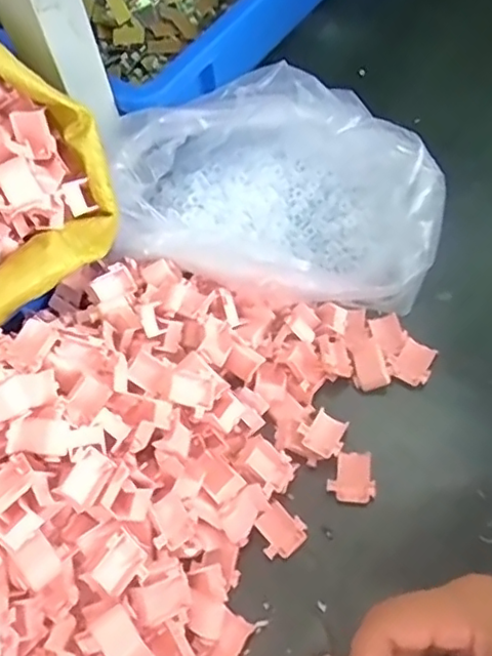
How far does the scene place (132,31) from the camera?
0.57 meters

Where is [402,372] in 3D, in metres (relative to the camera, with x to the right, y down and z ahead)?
(0.106, 0.030, 0.424)

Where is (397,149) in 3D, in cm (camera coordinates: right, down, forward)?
(10.9, -12.9, 45.3)

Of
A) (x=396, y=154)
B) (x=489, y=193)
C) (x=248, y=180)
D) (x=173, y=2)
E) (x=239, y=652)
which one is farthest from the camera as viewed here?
(x=489, y=193)

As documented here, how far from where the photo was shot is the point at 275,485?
0.39 m

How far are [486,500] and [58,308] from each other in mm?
309

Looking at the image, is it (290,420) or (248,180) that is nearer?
(290,420)

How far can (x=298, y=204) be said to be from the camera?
496 mm

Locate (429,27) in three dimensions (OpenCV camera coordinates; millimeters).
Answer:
(184, -301, 630)

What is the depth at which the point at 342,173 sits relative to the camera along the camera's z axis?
495 mm

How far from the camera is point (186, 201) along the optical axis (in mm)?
491

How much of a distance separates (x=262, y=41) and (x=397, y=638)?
49.3 centimetres

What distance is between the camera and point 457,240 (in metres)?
0.75

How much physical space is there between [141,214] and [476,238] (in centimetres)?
44.7

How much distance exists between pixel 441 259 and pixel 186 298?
465 mm

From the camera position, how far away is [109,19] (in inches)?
22.53

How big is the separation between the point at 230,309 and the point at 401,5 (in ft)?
1.34

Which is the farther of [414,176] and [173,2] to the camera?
[173,2]

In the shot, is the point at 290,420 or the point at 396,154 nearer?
the point at 290,420

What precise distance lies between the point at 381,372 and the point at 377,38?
386 mm

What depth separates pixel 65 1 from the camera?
39.4cm

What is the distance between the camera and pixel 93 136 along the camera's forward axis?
1.277ft

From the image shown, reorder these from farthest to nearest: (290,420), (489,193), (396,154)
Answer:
(489,193), (396,154), (290,420)
